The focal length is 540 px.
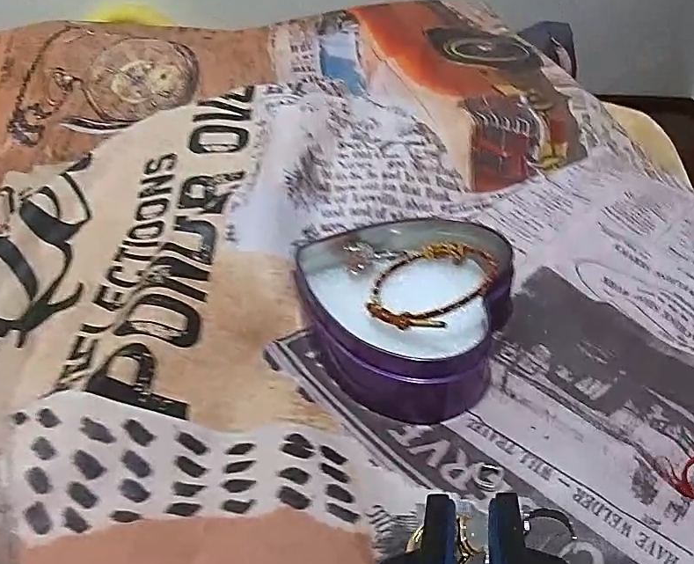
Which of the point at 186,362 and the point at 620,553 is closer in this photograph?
the point at 620,553

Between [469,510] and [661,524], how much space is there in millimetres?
70

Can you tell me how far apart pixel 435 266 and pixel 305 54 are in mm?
545

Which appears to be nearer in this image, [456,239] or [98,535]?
[98,535]

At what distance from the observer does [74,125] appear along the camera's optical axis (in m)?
0.465

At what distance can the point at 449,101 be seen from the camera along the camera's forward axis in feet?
1.793

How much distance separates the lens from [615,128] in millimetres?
459

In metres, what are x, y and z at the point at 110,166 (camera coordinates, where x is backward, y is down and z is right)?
(-0.336, -0.081, -0.162)

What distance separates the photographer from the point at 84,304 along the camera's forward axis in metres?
0.243

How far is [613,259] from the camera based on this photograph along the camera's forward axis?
27.9 cm

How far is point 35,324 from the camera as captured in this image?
24.3 centimetres

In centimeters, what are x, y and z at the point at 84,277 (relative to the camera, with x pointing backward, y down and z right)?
(-26.1, -0.8, -13.9)

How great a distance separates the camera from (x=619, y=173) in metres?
0.352

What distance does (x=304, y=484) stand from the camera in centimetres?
17.0

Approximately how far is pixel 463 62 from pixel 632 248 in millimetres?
425

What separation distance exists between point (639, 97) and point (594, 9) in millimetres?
492

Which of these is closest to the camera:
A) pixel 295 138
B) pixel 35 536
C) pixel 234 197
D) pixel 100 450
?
pixel 35 536

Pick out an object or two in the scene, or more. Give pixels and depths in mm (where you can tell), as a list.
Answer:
- brown cord bracelet (434,285)
- newspaper-print cloth (166,355): 206 mm
- purple heart-shaped tin (406,375): 197 mm
